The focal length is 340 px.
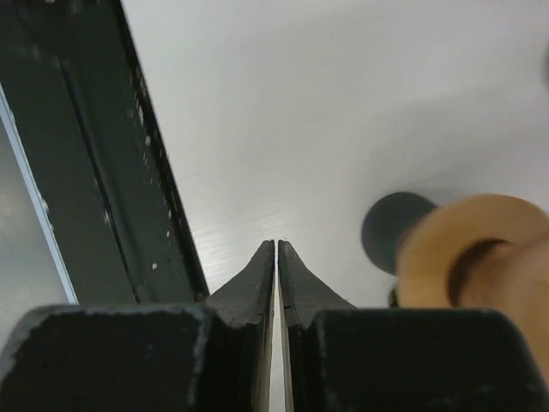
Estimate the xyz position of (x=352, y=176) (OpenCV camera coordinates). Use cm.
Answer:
(7.8, -3.4, 35.3)

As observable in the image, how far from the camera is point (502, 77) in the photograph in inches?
13.59

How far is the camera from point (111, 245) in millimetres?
344

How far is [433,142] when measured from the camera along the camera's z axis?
35.2cm

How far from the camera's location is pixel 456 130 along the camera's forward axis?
0.351 meters

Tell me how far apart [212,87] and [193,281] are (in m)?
0.200

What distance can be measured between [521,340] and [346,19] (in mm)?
358

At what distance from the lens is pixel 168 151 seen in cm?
33.7

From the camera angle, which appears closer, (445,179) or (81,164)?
(81,164)

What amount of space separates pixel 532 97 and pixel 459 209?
0.232m

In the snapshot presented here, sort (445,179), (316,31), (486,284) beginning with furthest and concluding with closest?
1. (445,179)
2. (316,31)
3. (486,284)

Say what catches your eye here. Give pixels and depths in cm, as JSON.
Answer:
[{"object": "blurred dripper", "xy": [480, 249], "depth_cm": 22.2}]

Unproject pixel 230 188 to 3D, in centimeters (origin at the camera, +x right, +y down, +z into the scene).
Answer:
(-5.0, -2.1, 34.7)

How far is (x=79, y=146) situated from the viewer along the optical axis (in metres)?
0.326

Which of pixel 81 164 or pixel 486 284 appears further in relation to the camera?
pixel 81 164

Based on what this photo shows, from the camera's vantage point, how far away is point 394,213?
35.2cm

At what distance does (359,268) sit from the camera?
37.1 centimetres

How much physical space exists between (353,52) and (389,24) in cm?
4.5
